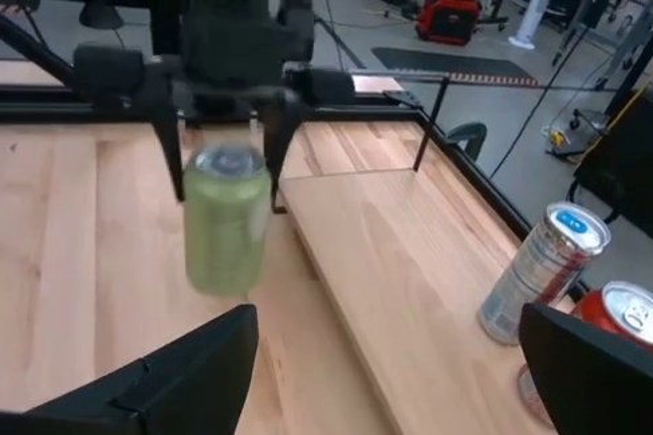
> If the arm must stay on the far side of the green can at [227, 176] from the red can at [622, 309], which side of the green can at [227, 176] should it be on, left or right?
Left.
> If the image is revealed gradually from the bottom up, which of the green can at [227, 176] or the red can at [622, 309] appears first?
The red can.
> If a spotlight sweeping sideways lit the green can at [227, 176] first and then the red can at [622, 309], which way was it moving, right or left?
Right.
